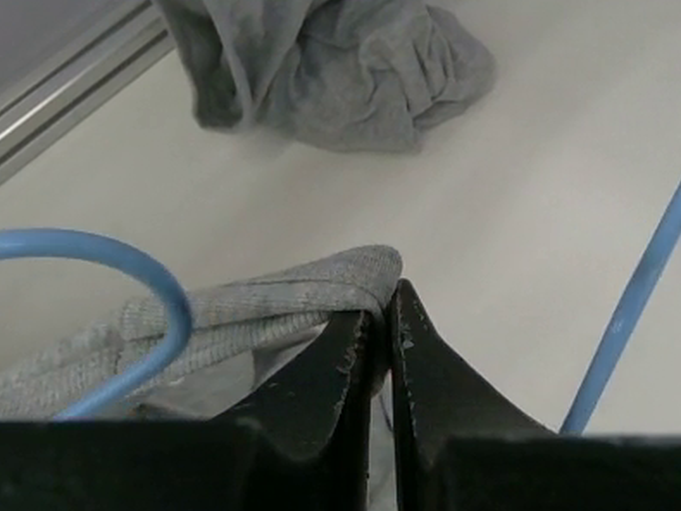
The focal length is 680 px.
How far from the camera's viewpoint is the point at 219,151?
1.780ft

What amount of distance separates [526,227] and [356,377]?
1.349 ft

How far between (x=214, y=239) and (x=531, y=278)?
235 millimetres

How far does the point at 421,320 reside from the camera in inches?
4.65

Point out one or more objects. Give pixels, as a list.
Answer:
- strap (287, 296)

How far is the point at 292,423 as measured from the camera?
0.078 meters

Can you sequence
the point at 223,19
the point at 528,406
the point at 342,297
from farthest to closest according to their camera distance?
the point at 528,406, the point at 223,19, the point at 342,297

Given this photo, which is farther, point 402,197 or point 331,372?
point 402,197

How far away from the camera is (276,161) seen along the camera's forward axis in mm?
531

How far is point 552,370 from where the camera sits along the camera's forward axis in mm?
448

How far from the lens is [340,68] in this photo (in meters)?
0.487

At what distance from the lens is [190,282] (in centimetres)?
50.8

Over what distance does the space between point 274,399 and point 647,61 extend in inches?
20.75

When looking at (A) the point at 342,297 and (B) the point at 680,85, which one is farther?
(B) the point at 680,85

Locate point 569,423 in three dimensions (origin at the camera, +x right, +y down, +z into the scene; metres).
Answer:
(0.148, 0.108, 0.433)

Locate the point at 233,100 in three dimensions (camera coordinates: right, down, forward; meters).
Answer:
(-0.074, -0.109, 0.475)

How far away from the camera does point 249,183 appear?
0.528 meters

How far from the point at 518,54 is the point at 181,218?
29.8cm
